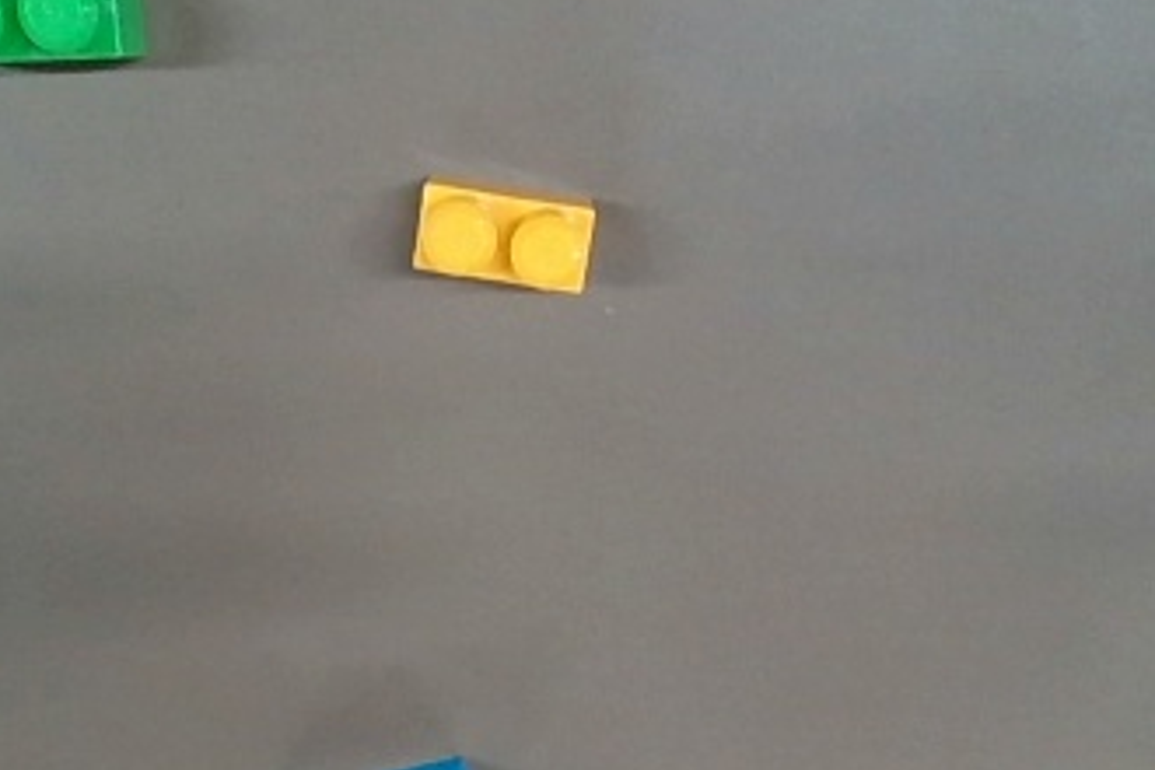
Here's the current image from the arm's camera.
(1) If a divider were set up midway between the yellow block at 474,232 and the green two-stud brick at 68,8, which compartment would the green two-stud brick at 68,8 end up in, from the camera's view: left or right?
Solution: Left
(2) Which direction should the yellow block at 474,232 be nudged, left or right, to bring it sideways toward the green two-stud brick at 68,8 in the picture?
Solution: Left
